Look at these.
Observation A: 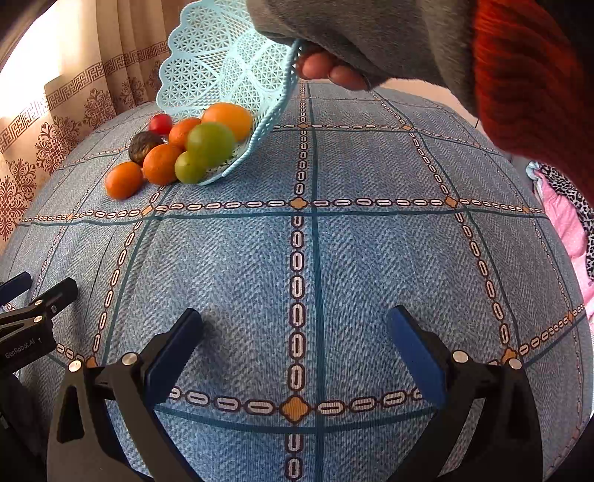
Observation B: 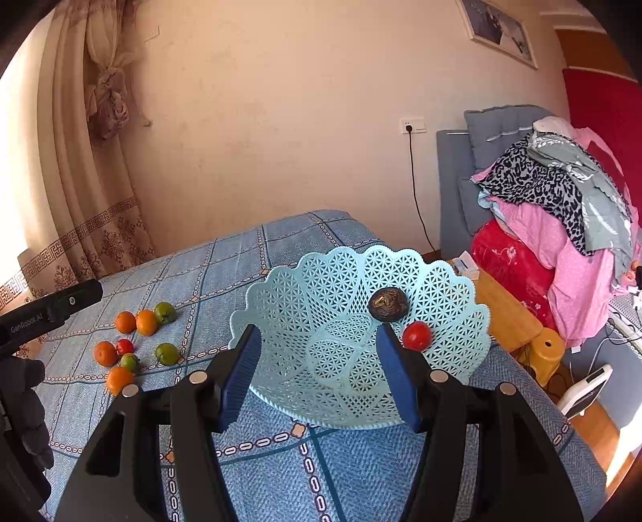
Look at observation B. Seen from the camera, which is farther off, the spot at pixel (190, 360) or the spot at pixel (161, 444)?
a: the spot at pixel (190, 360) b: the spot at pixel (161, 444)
a
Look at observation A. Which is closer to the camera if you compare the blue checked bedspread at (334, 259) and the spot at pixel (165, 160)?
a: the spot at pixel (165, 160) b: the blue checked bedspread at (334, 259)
b
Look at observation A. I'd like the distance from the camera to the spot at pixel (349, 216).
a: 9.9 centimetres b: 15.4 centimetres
b
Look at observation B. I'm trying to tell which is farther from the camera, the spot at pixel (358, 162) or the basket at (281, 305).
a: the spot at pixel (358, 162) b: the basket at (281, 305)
a
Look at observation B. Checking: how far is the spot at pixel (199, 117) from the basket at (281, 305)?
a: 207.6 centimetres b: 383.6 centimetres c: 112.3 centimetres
c
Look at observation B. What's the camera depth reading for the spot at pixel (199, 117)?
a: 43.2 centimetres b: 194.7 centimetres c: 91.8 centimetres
c
